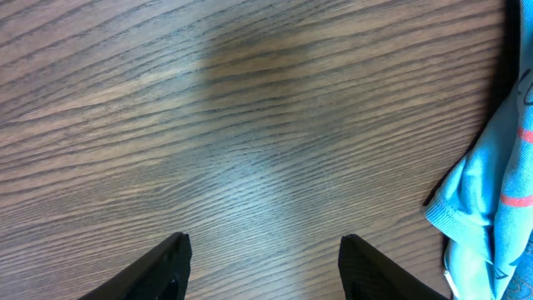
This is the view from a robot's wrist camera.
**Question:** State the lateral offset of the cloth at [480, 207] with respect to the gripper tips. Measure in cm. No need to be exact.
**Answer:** 16 right

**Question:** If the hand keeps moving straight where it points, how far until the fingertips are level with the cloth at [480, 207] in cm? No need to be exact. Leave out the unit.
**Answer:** 9

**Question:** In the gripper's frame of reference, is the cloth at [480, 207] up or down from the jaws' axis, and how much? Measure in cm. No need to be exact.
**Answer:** 5 down

